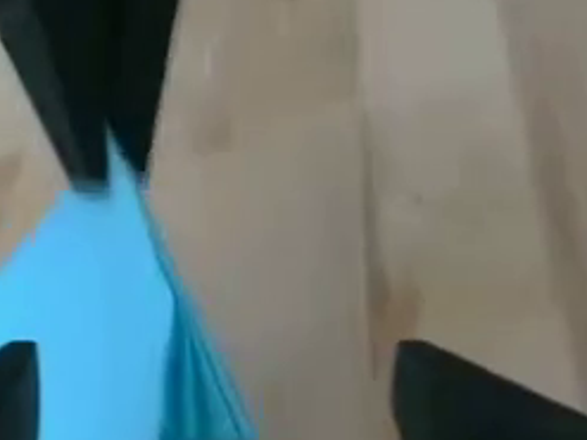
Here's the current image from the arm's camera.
Between pixel column 512, row 1 and pixel column 127, row 15, the lens is nearest to pixel column 127, row 15.
Measured from the camera, pixel column 433, row 151 is 25 cm away.
Looking at pixel column 502, row 117 and pixel column 129, row 412, what sits nearer the lens is pixel column 129, row 412.
From the viewpoint of this photo, pixel column 417, row 215 is 24 cm away.
The estimated distance from pixel column 433, row 151 to pixel column 129, row 412 is 15 cm.
Pixel column 338, row 229 lies at roughly 24 cm from the camera.
In the real scene, pixel column 512, row 1 and pixel column 502, row 117 are separated by 5 cm, point to point.
